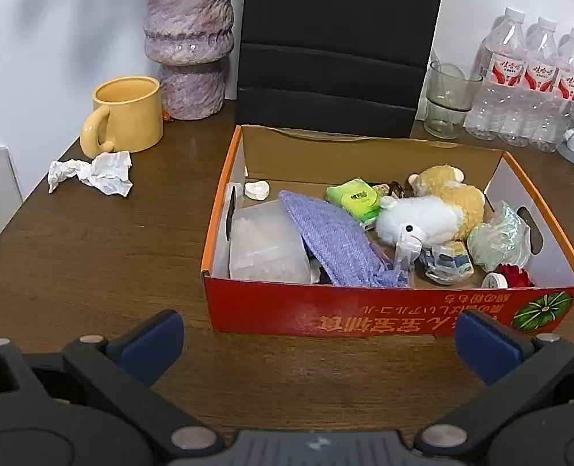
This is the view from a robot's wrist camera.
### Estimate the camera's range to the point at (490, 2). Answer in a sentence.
It's 21.7 in away.

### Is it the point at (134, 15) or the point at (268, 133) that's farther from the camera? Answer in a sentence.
The point at (134, 15) is further away.

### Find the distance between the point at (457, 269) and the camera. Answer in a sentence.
It's 15.2 in away.

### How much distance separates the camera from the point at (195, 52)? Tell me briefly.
Approximately 21.3 in.

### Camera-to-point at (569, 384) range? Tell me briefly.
3.0 in or so.

